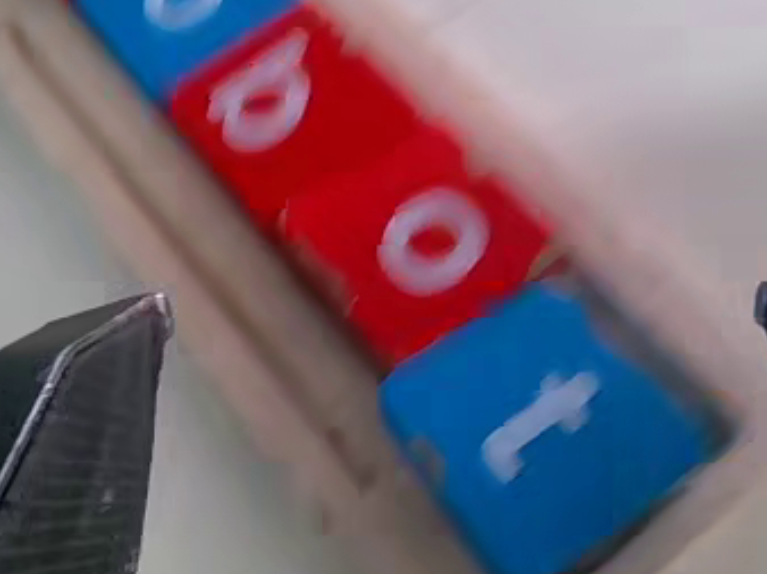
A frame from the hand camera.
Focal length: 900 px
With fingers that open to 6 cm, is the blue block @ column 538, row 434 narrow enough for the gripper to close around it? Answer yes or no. Yes.
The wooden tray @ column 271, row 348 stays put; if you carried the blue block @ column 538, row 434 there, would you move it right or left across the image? left
